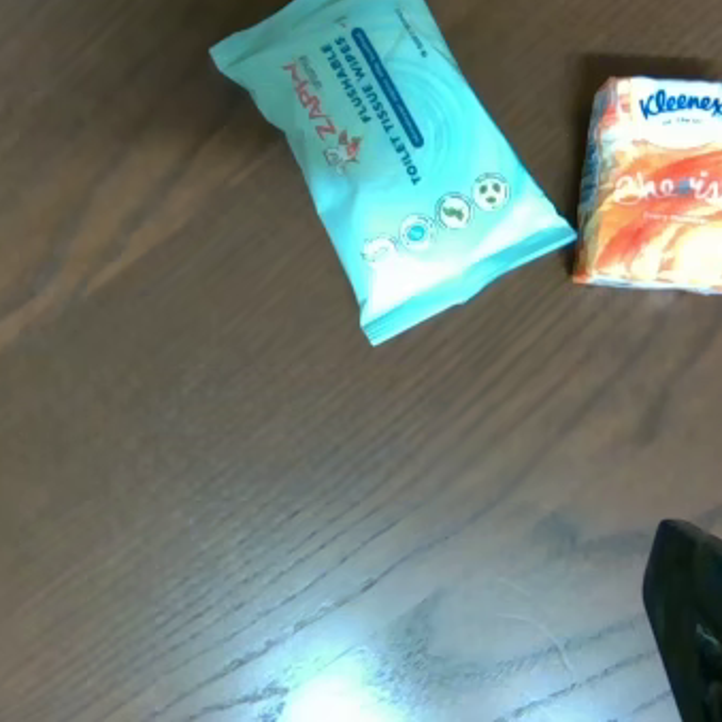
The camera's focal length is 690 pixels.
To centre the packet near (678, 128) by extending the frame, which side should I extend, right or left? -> right
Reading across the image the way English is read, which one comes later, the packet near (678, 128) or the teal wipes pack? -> the packet
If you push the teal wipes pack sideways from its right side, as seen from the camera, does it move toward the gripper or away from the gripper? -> toward the gripper
